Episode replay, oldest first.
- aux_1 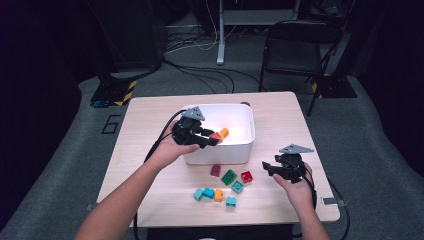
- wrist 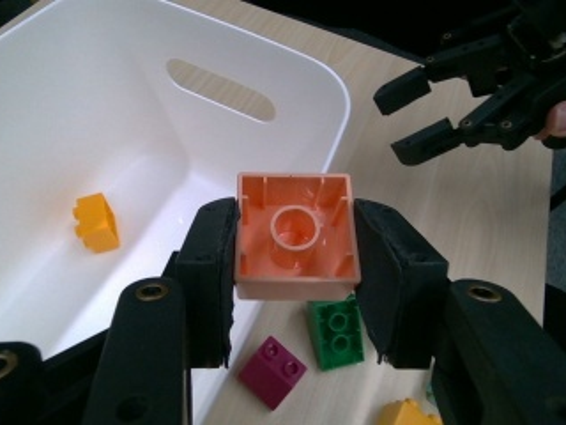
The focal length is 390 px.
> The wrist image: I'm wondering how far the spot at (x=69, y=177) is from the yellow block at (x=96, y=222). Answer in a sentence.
That's roughly 45 mm.
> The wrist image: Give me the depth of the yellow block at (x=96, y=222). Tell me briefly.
Roughly 266 mm.
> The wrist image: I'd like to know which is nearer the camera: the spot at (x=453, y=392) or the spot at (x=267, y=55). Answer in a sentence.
The spot at (x=453, y=392) is closer to the camera.
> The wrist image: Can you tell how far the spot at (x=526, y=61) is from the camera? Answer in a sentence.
It's 244 mm away.
